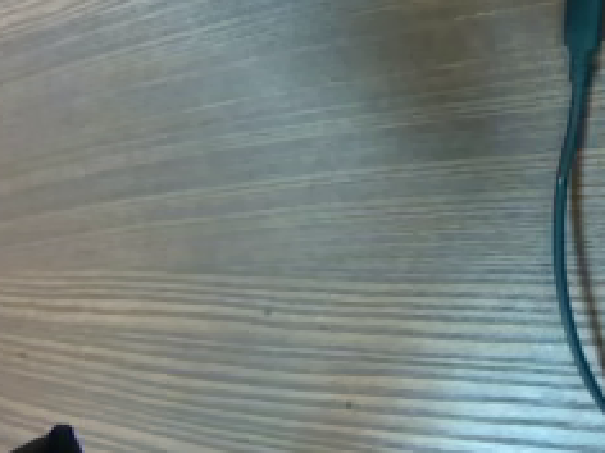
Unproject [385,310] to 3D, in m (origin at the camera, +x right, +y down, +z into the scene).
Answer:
(0.034, 0.033, 0.331)

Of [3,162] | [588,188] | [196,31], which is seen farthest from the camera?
[3,162]

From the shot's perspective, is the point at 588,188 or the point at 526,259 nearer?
the point at 588,188

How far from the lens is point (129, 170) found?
0.401m

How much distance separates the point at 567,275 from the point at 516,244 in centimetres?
2.1

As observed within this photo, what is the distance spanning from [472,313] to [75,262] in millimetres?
226

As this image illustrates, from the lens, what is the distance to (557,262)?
10.59 inches

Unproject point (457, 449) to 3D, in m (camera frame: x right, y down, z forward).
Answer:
(0.062, 0.089, 0.331)

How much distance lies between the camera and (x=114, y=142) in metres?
0.402

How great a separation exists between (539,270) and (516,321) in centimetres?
2.4

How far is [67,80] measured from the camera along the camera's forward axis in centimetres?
40.9

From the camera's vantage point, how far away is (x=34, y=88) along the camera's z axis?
42.6 centimetres

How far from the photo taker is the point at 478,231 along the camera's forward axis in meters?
0.291

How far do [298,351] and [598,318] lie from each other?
0.142m

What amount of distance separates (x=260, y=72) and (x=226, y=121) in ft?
0.096

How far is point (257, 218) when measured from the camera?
14.17 inches

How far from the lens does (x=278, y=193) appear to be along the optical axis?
1.140 feet

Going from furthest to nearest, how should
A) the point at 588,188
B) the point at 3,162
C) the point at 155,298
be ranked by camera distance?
the point at 3,162
the point at 155,298
the point at 588,188

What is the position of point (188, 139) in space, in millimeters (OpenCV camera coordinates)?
(-46, -37, 370)

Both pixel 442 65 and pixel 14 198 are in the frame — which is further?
pixel 14 198

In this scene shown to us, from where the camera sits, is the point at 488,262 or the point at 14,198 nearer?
the point at 488,262

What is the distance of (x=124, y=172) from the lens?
0.404m

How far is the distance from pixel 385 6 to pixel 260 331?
162mm
